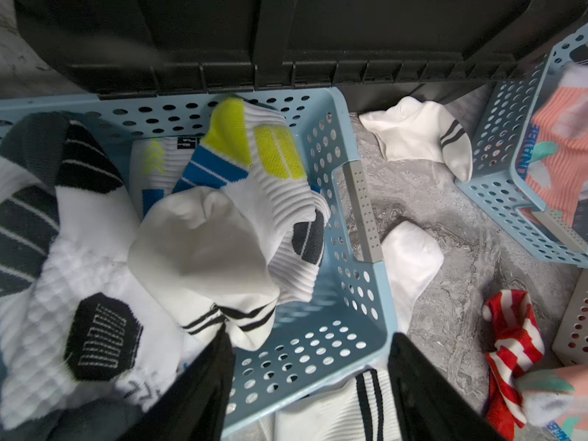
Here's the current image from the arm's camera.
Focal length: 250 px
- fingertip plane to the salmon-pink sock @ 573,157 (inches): 10.3
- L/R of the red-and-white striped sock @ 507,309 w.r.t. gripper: right
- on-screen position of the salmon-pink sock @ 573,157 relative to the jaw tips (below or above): above
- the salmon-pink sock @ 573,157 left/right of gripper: right
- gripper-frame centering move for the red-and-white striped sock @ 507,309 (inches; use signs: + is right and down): (10.2, 6.7)
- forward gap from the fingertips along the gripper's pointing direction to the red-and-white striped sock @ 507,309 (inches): 6.8
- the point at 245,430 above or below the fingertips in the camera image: below
